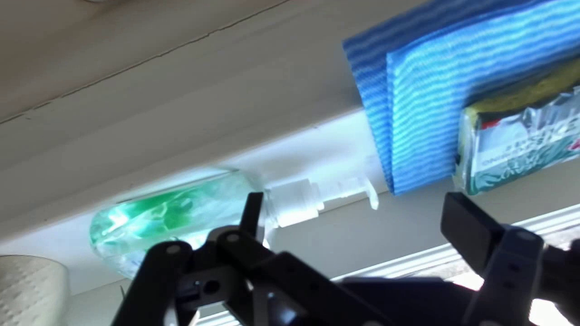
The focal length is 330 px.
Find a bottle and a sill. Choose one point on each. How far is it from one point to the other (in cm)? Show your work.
Bottle: at (176, 210), depth ≈ 21.1 cm
Sill: at (333, 140), depth ≈ 21.0 cm
Offset in the image plane ≈ 10.9 cm
Depth offset = 21.1 − 21.0 = 0.1 cm
Total distance = √(offset in the image plane² + depth offset²) = √(10.9² + 0.1²) = 10.9 cm
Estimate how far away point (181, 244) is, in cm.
10.9
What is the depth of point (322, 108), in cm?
20.1
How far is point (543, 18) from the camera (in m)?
0.161
